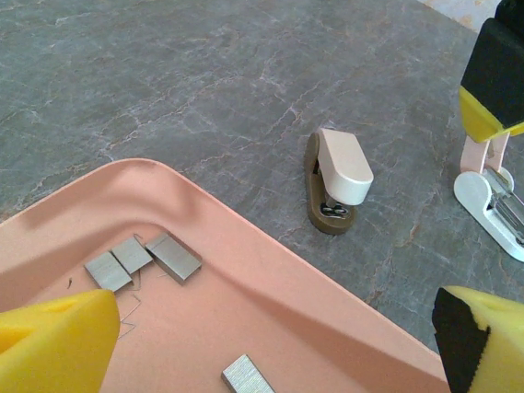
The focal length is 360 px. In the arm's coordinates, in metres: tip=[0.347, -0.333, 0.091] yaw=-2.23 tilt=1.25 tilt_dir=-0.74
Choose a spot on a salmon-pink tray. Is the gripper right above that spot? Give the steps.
Salmon-pink tray: pixel (284, 301)
Where the gripper would land: (237, 384)
Error right in the image ≈ 0.017 m
Error up in the image ≈ 0.031 m
Image right, in the arm's axes = (cos(yaw), sin(yaw)) = (cos(-2.23), sin(-2.23)) = (-0.612, -0.790)
Image up, in the arm's axes = (-sin(yaw), cos(yaw)) = (0.790, -0.612)
Move = error right × image right + error up × image up = 0.017 × (-0.612, -0.790) + 0.031 × (0.790, -0.612) = (0.014, -0.032) m
Goal = tip + move = (0.347, -0.333) + (0.014, -0.032) = (0.361, -0.365) m
Length of the move = √(0.014² + (-0.032)²) = 0.035 m
Lined up (within 0.02 m)? 0.035 ≥ 0.02, so no
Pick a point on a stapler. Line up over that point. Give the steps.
Stapler: pixel (500, 207)
Where the gripper would land: (237, 384)
Error right in the image ≈ 0.164 m
Error up in the image ≈ 0.109 m
Image right, in the arm's axes = (cos(yaw), sin(yaw)) = (cos(-2.23), sin(-2.23)) = (-0.612, -0.790)
Image up, in the arm's axes = (-sin(yaw), cos(yaw)) = (0.790, -0.612)
Move = error right × image right + error up × image up = 0.164 × (-0.612, -0.790) + 0.109 × (0.790, -0.612) = (-0.014, -0.196) m
Goal = tip + move = (0.347, -0.333) + (-0.014, -0.196) = (0.333, -0.529) m
Length of the move = √((-0.014)² + (-0.196)²) = 0.196 m
Lined up before the move (within 0.02 m)? 0.196 ≥ 0.02, so no
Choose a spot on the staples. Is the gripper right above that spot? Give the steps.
Staples: pixel (173, 256)
Where the gripper would land: (237, 384)
Error right in the image ≈ -0.035 m
Error up in the image ≈ 0.053 m
Image right, in the arm's axes = (cos(yaw), sin(yaw)) = (cos(-2.23), sin(-2.23)) = (-0.612, -0.790)
Image up, in the arm's axes = (-sin(yaw), cos(yaw)) = (0.790, -0.612)
Move = error right × image right + error up × image up = -0.035 × (-0.612, -0.790) + 0.053 × (0.790, -0.612) = (0.063, -0.005) m
Goal = tip + move = (0.347, -0.333) + (0.063, -0.005) = (0.410, -0.338) m
Length of the move = √(0.063² + (-0.005)²) = 0.063 m
Lined up (within 0.02 m)? 0.063 ≥ 0.02, so no
